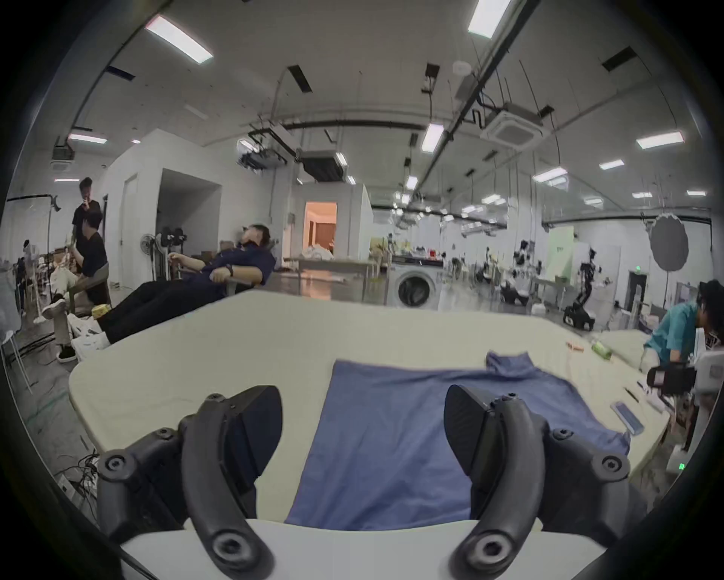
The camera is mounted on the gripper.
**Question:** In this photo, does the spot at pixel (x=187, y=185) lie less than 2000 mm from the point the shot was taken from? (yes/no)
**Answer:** No

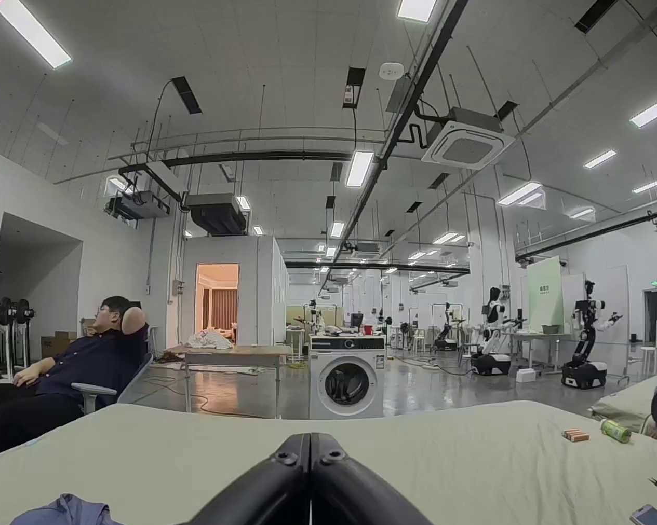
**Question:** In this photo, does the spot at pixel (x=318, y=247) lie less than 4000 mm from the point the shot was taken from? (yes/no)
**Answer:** No

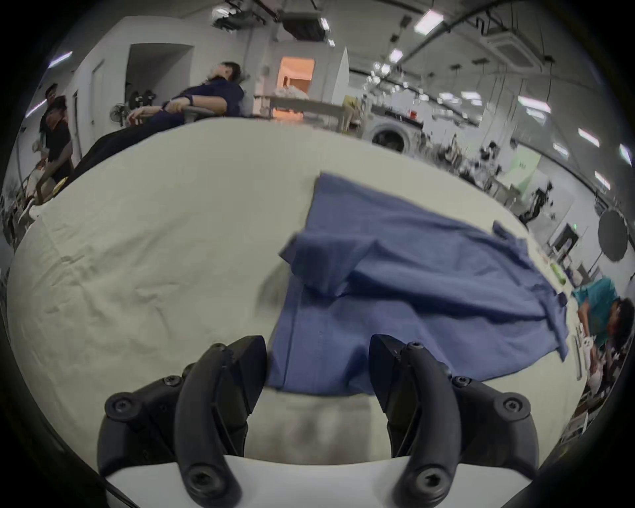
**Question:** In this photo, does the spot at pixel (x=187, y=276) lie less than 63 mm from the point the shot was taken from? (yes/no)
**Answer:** No

